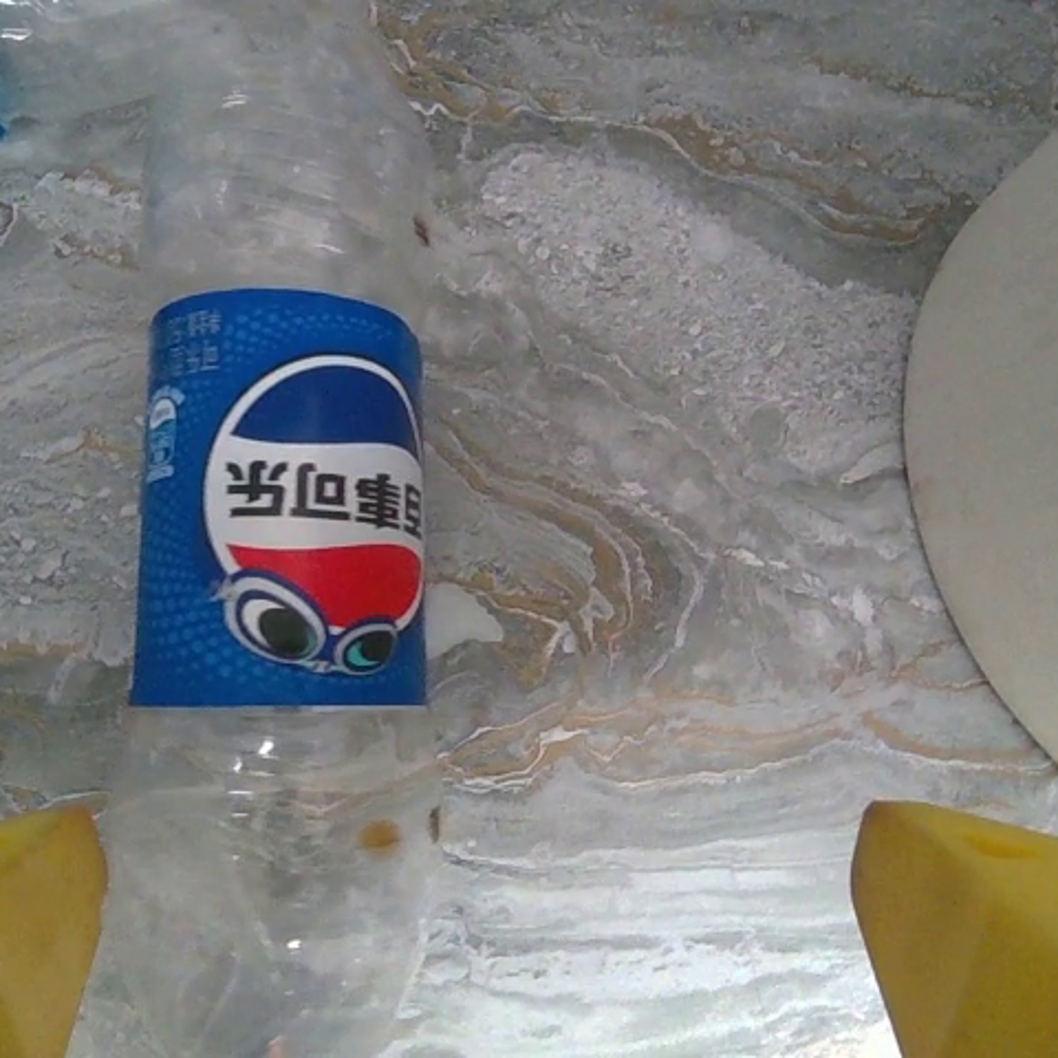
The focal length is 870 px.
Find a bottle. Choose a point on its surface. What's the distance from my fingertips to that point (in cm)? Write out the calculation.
Where the fingertips would meet: pixel (474, 855), depth ≈ 9.3 cm
Bottle: pixel (228, 893), depth ≈ 19.2 cm
Forward = object depth − fingertip depth = 19.2 − 9.3 = 9.9 cm
Right of the fingertips ≈ -5.4 cm
Down from the fingertips ≈ 4.6 cm
Total distance = √(forward² + right² + down²) = √(9.9² + (-5.4)² + 4.6²) = 12.2 cm
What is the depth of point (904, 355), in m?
0.235
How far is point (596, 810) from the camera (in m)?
0.203
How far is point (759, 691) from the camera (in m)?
0.212
